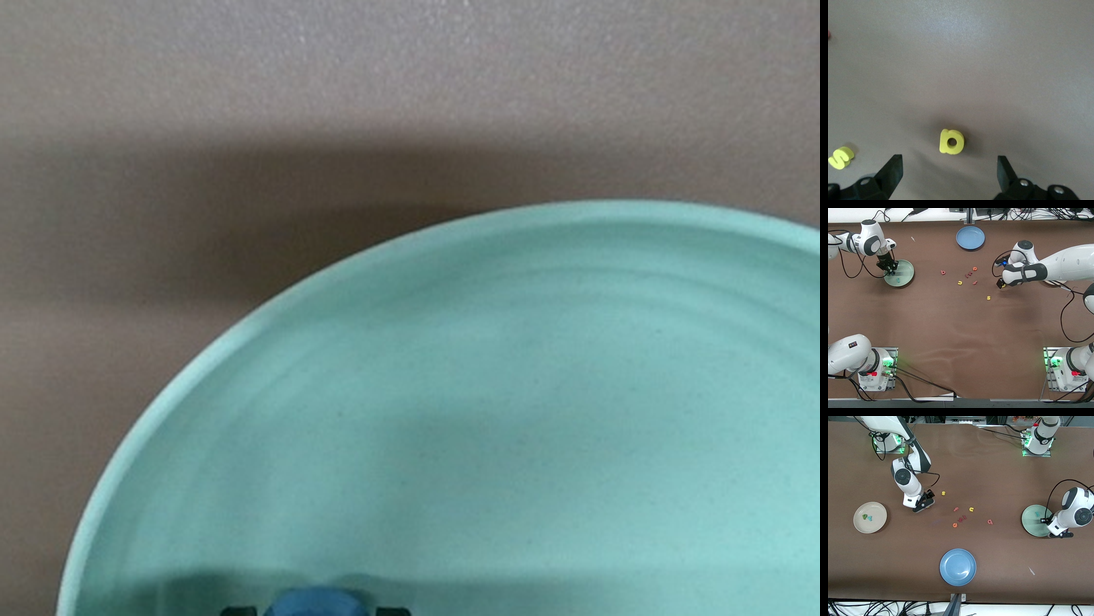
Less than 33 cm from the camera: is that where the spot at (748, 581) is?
Yes
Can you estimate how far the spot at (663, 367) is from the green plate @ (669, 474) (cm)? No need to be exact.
2 cm
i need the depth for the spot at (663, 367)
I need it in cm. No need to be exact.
14 cm
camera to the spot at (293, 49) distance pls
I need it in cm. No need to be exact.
13 cm
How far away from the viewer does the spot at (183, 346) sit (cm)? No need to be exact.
14 cm
